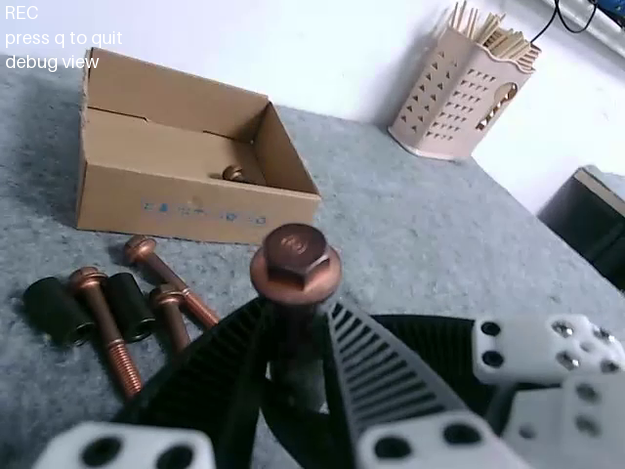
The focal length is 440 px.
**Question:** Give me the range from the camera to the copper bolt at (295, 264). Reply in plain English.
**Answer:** The image puts the copper bolt at (295, 264) at a depth of 4.1 inches.

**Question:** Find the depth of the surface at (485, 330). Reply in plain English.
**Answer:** The depth of the surface at (485, 330) is 5.4 inches.

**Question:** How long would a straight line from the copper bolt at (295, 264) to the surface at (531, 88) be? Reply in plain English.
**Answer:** The distance from the copper bolt at (295, 264) to the surface at (531, 88) is 32.4 inches.

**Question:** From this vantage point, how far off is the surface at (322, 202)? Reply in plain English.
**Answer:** The surface at (322, 202) lies at roughly 15.4 inches from the camera.

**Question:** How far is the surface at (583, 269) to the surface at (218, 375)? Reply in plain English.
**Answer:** Between the surface at (583, 269) and the surface at (218, 375), the distance is 21.6 inches.

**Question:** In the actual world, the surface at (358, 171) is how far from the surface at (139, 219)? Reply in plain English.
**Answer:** The straight-line distance between the surface at (358, 171) and the surface at (139, 219) is 10.3 inches.

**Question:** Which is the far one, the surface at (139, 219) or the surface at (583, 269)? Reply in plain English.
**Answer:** Of the surface at (139, 219) and the surface at (583, 269), the camera is farther from the surface at (583, 269).

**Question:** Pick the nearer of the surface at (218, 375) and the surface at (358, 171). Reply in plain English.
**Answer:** Depth-wise, of the surface at (218, 375) and the surface at (358, 171), the nearer is the surface at (218, 375).

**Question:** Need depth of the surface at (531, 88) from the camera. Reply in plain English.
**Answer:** In this image, the depth of the surface at (531, 88) is roughly 30.7 inches.

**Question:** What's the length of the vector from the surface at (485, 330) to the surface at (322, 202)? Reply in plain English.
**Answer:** The distance of the surface at (485, 330) from the surface at (322, 202) is about 10.4 inches.

